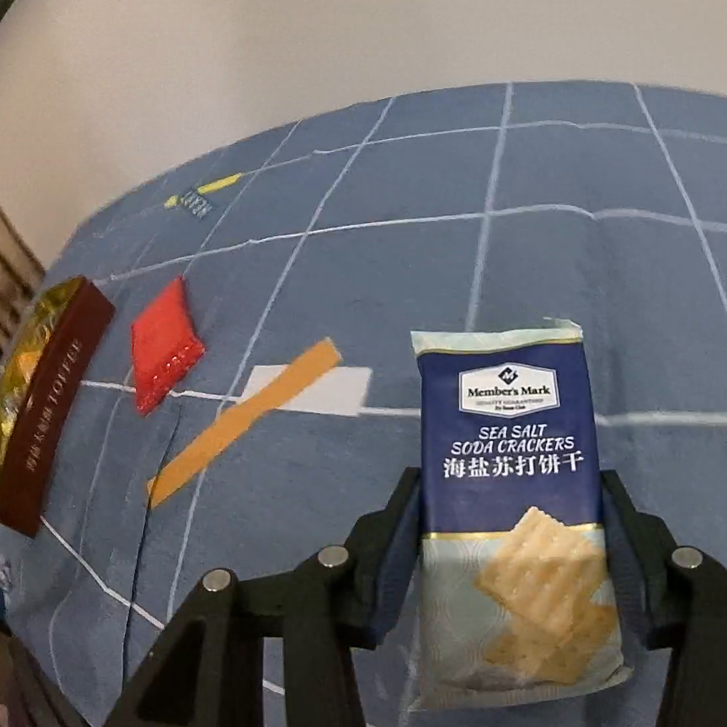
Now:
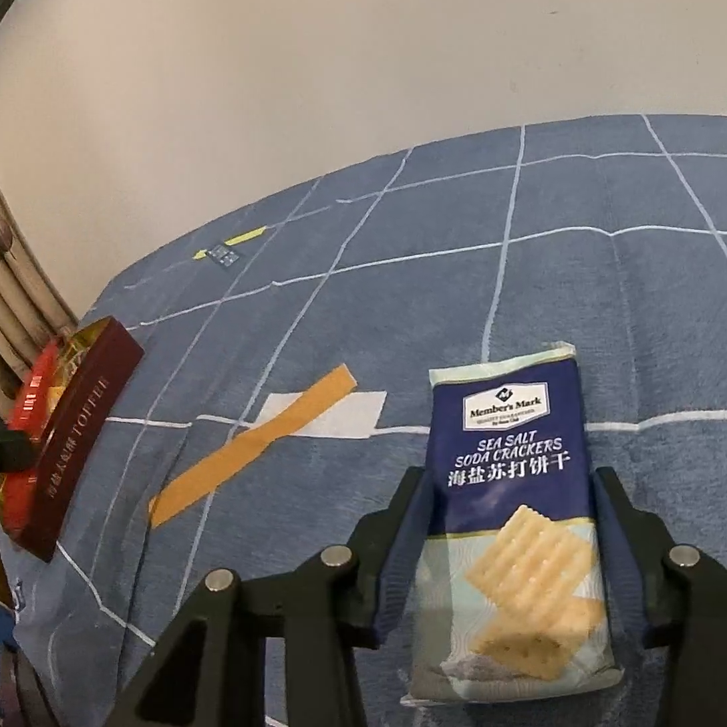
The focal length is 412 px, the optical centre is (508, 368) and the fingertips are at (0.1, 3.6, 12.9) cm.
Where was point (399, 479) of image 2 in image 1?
[394, 477]
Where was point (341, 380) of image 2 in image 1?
[326, 354]
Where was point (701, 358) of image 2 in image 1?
[672, 357]
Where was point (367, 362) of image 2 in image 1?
[350, 336]
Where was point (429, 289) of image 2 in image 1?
[409, 260]
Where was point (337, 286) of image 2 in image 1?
[315, 249]
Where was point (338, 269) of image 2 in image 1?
[316, 229]
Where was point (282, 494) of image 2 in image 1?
[273, 470]
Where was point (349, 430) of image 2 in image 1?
[337, 406]
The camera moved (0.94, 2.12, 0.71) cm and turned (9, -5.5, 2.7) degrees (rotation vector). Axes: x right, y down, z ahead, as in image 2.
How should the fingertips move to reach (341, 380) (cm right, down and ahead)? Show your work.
Same point in image 1: (326, 354)
Lens distortion: small
Corrected for the turn = (326, 354) rotated by (-9, 5.5, -2.7) degrees = (371, 426)
Shift in y = 426 - 380 = 46 px
Pixels from centre = 426 - 368 = 58 px
Depth = (focal length × move down - pixels from centre × move ahead) / shift = (412 × 2.12 - 58 × 0.71) / 46 = (873.44 - 41.18) / 46 = 832.26 / 46 = 18.1 cm
Right of the camera ≈ -7.8 cm
Down from the camera ≈ 0.6 cm
Offset = (right, down, depth) - fingertips = (-7.8, 0.6, 18.1) - (0.1, 3.6, 12.9) = (-7.9, -3.0, 5.2) cm
Is that point where the fingertips would close? no
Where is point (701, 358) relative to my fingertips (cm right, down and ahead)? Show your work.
Same point in image 1: (672, 357)
Lens distortion: large, but it has little effect on this depth
Corrected for the turn = (672, 357) rotated by (-9, 5.5, -2.7) degrees = (722, 414)
Shift in y = 414 - 358 = 56 px
Pixels from centre = 414 - 368 = 46 px
Depth = (focal length × move down - pixels from centre × move ahead) / shift = (412 × 2.12 - 46 × 0.71) / 56 = (873.44 - 32.66) / 56 = 840.78 / 56 = 15.0 cm
Right of the camera ≈ 7.6 cm
Down from the camera ≈ -0.4 cm
Offset = (right, down, depth) - fingertips = (7.6, -0.4, 15.0) - (0.1, 3.6, 12.9) = (7.5, -4.0, 2.1) cm
Is that point where the fingertips would close? no
